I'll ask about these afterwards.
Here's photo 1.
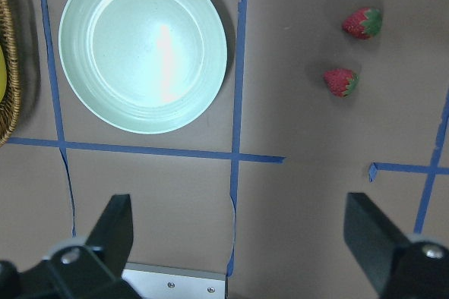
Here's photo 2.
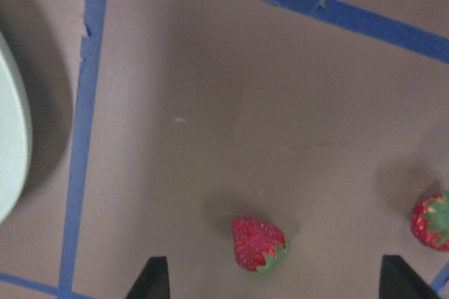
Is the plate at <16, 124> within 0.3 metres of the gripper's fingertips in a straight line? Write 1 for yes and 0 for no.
1
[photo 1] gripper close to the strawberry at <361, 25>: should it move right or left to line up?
right
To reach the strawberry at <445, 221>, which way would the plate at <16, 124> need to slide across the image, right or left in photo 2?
right
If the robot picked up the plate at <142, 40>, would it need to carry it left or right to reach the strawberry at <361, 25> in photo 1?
right
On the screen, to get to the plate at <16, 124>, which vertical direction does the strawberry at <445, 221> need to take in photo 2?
up
